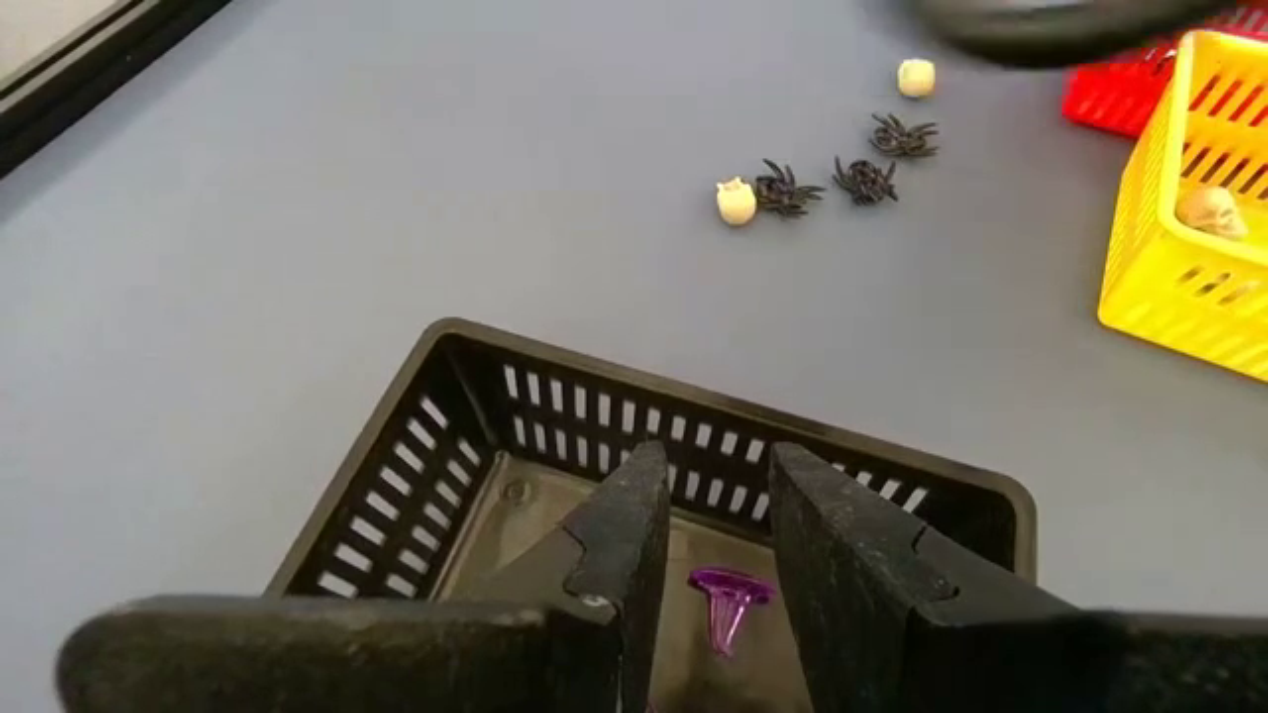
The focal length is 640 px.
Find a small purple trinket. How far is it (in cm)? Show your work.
Location: (734, 591)
Edge pixels: (690, 580), (742, 617)
Size in pixels = √((742 − 690)² + (617 − 580)²) = 64 px
True size ≈ 1.7 cm
Depth = focal length × true size / size in pixels = 640 × 1.7 / 64 = 17.0 cm
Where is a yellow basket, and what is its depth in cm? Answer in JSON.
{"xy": [1185, 278], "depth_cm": 19.8}
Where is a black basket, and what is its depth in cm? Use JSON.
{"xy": [496, 397], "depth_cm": 18.1}
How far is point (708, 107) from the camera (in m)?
0.296
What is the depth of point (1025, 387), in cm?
22.0
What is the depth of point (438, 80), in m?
0.307
